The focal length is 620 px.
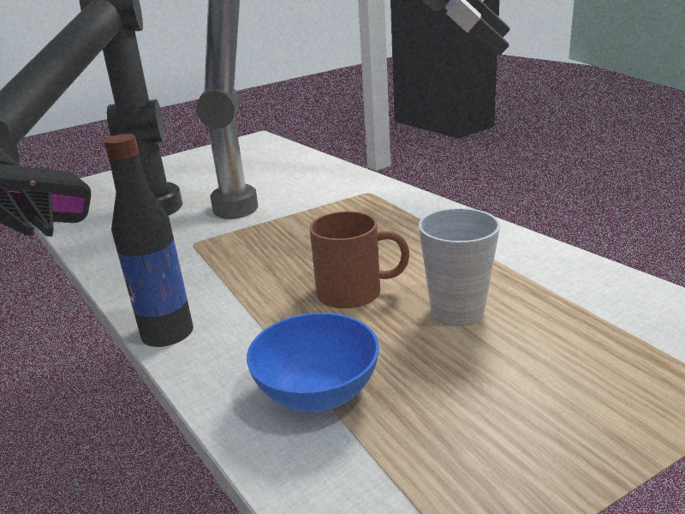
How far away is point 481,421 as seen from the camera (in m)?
0.549

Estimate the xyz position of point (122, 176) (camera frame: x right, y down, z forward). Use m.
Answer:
(-0.218, -0.080, 0.611)

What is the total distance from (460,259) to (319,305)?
193 millimetres

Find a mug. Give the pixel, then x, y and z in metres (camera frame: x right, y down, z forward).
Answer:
[350, 258], at (0.009, 0.001, 0.698)

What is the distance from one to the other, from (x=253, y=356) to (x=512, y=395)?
24.7cm

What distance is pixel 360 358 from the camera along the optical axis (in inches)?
24.02

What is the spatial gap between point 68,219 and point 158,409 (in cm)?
123.8

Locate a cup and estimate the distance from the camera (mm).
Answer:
[458, 262], 632 mm

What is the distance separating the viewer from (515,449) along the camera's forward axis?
1.695 feet

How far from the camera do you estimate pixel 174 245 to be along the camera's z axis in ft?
2.183

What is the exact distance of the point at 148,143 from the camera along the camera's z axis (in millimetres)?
980

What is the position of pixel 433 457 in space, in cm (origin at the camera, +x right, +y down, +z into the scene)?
(7.6, 16.7, 51.6)

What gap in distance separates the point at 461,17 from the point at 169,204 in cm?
53.7

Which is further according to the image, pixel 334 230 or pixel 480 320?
pixel 334 230

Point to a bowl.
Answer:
[313, 361]

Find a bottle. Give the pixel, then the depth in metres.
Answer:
(146, 250), 0.635 metres

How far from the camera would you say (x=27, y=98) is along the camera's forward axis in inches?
28.80

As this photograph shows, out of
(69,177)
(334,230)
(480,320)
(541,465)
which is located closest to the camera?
(541,465)

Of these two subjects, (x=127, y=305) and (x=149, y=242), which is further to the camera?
(x=127, y=305)

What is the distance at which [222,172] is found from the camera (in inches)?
38.24

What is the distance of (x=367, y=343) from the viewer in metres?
0.604
